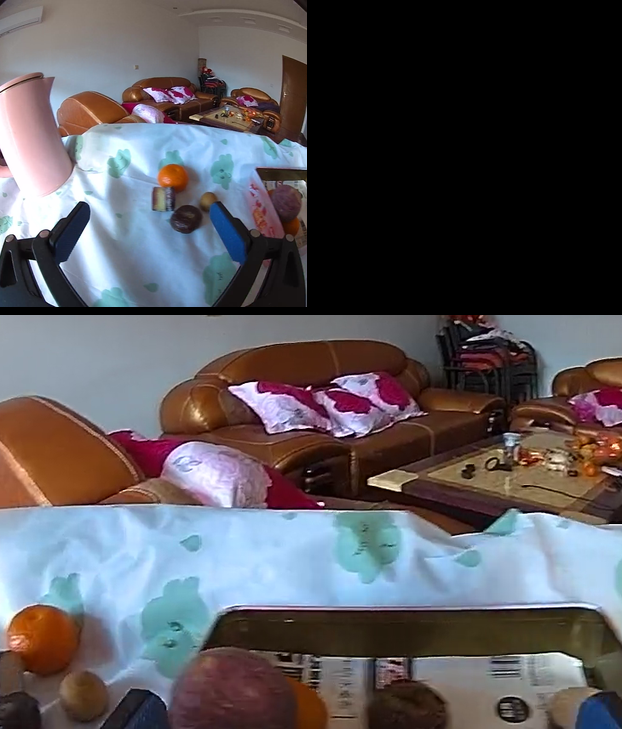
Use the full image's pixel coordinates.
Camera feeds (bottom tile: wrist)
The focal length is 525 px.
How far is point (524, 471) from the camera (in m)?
1.844
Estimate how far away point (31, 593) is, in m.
0.311
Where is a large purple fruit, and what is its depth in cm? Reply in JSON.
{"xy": [232, 722], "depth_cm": 16.5}
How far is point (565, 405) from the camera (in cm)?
339.6
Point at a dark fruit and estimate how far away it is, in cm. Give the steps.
Position in the image: (407, 717)
Endpoints: (367, 720), (448, 716)
Apparent size = sqrt((448 - 367)**2 + (720 - 716)**2) = 81 px
Real size ~ 3.6 cm
Distance from the camera = focal length * real size / apparent size = 525 * 3.6 / 81 = 23.3 cm
